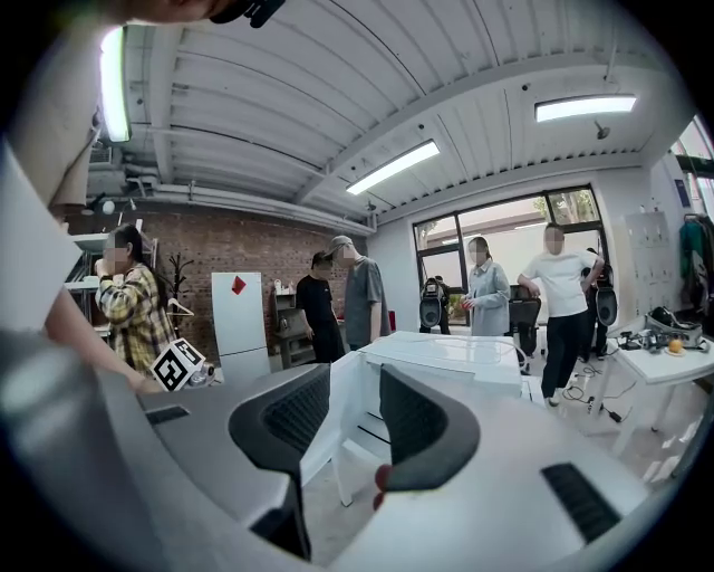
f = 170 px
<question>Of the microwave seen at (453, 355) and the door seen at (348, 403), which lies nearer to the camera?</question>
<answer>Closer: the microwave</answer>
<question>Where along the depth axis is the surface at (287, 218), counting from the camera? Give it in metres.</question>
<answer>Depth: 2.614m.</answer>
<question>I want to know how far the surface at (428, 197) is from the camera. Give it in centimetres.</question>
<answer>Depth: 292.7cm.</answer>
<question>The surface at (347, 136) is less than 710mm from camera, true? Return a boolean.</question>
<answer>False</answer>
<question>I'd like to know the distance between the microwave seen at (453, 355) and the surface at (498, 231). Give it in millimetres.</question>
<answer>Approximately 3261mm.</answer>
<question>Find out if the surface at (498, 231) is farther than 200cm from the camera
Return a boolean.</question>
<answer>True</answer>
